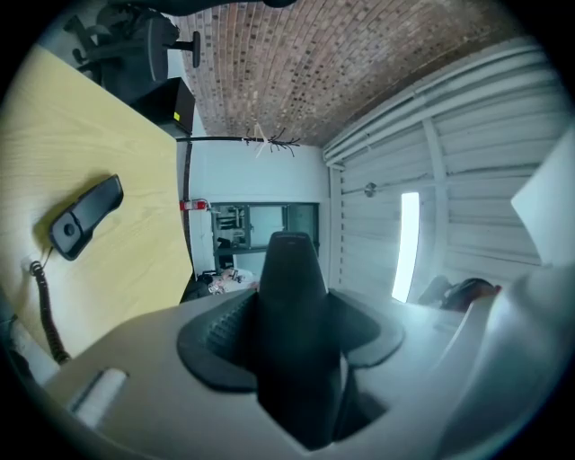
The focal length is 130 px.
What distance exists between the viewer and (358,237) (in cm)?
219.1

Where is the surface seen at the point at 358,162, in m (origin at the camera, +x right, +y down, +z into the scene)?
(1.188, -1.100, 2.086)

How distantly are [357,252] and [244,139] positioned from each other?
244.7 cm

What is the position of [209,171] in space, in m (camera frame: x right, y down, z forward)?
(-1.329, -0.903, 1.975)

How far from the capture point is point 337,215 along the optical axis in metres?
2.581

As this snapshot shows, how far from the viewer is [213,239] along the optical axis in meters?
2.231

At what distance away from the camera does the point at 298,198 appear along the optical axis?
8.132 feet

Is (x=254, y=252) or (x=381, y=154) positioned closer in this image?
(x=381, y=154)

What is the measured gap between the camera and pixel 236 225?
236.8 centimetres

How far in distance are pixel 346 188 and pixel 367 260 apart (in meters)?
1.381

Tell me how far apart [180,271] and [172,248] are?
109 mm

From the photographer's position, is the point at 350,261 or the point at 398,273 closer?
the point at 398,273

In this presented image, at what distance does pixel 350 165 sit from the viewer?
225.7 cm

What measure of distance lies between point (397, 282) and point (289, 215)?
2.096 metres

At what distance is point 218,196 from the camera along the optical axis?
2072mm

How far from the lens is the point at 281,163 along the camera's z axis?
2.326m

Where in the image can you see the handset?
[87, 216]
